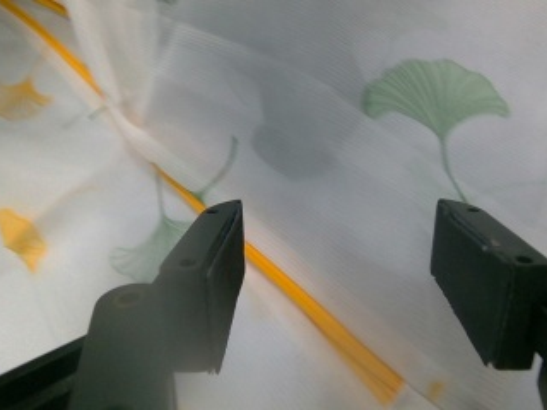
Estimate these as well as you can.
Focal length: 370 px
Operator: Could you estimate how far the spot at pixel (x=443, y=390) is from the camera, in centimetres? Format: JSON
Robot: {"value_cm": 11.6}
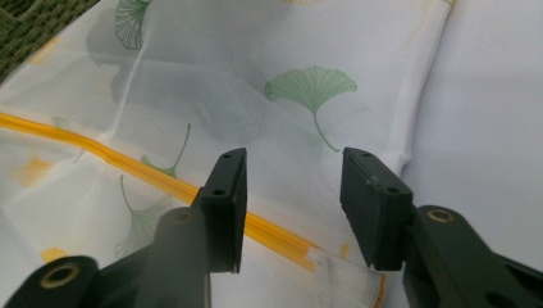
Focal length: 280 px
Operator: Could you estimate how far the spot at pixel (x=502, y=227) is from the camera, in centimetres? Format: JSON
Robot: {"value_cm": 11.3}
